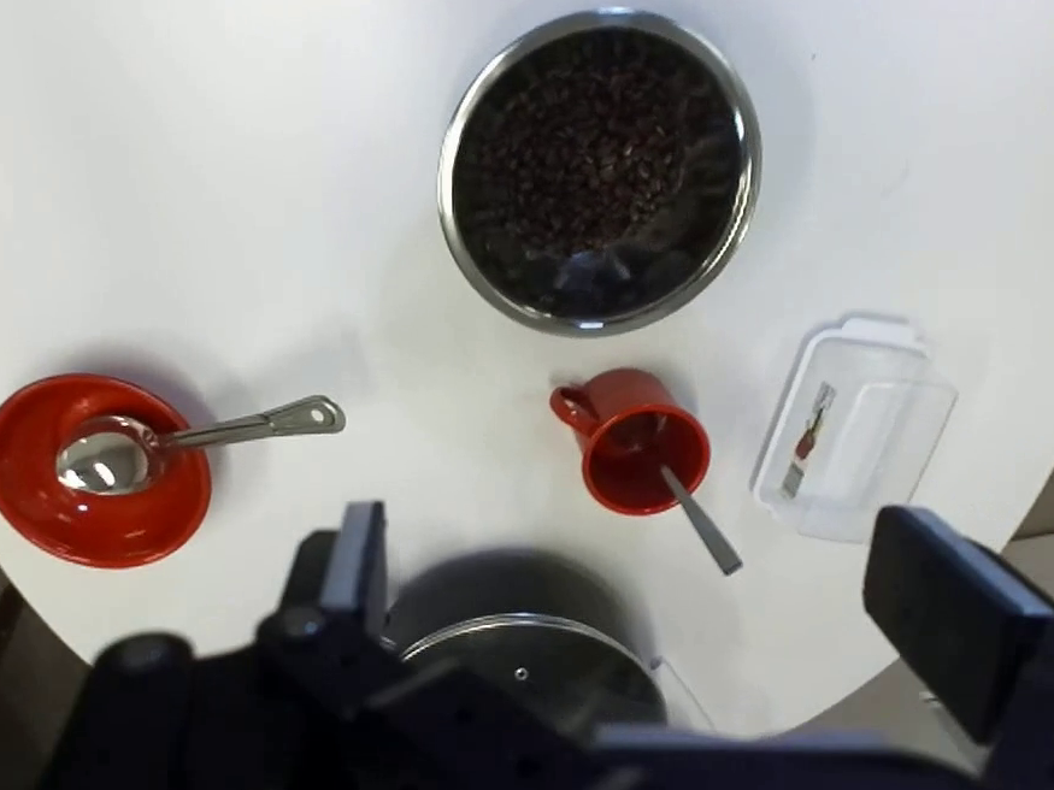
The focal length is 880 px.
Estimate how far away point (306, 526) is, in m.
0.742
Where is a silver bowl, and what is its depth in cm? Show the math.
Pixel: (657, 275)
Endpoints: (440, 172), (759, 172)
Span in the image = 759 - 440 = 319 px
Actual span ~ 19.9 cm
Depth = focal length * actual span / span in the image = 880 * 19.9 / 319 = 54.9 cm
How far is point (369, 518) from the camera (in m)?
0.152
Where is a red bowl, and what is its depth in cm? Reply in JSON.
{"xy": [100, 531], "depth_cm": 68.7}
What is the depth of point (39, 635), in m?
1.773
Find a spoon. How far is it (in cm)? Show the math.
Pixel: (716, 543)
Endpoints: (665, 466), (734, 570)
Span in the image = sqrt((734 - 665)**2 + (570 - 466)**2) = 125 px
Actual span ~ 9.4 cm
Depth = focal length * actual span / span in the image = 880 * 9.4 / 125 = 66.2 cm
